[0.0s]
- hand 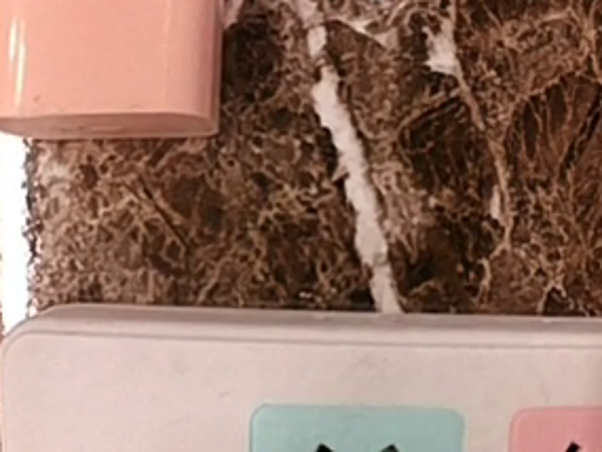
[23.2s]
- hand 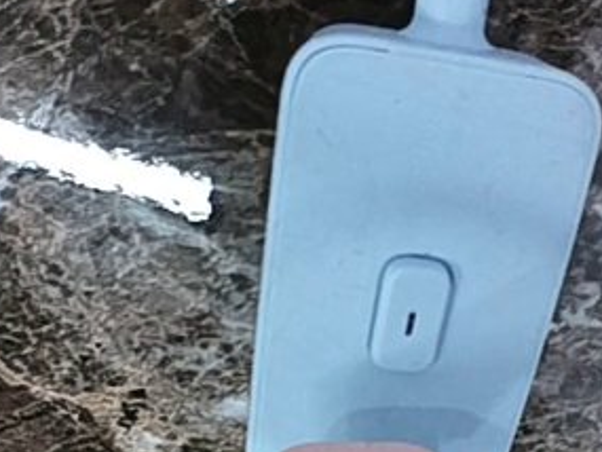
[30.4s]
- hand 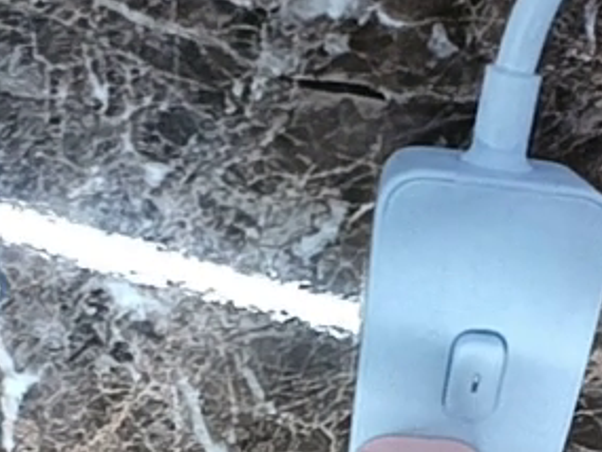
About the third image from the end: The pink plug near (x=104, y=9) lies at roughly 0.115 m from the camera.
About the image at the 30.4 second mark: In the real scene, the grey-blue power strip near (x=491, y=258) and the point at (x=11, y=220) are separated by 0.107 m, point to point.
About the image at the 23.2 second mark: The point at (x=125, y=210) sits 0.130 m from the camera.
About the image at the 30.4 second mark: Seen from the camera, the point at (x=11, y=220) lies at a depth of 0.160 m.
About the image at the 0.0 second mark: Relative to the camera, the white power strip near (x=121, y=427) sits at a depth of 0.109 m.
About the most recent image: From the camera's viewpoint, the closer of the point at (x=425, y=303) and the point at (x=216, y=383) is the point at (x=425, y=303).
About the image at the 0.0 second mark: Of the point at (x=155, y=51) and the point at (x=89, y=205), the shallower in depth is the point at (x=155, y=51).
